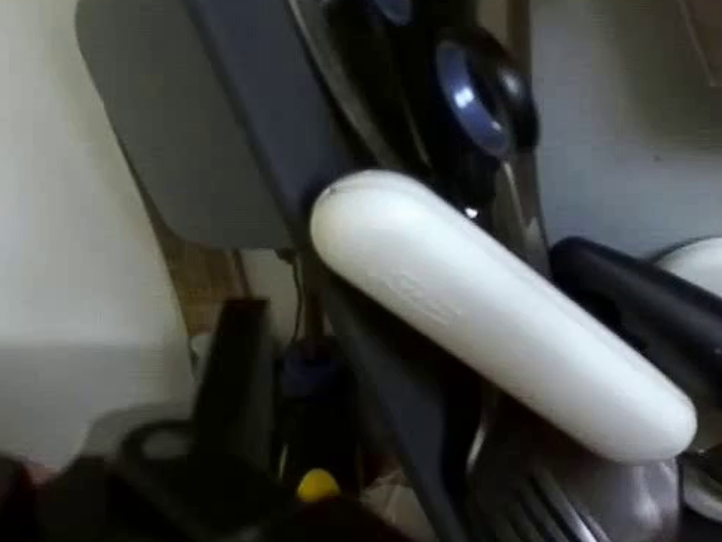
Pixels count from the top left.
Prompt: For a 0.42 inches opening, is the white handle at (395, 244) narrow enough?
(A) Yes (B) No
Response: (B) No

